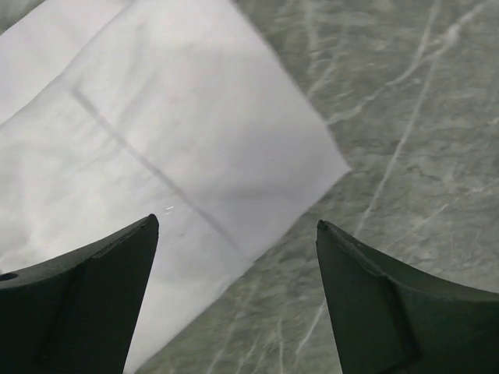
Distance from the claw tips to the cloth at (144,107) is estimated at 12 centimeters.
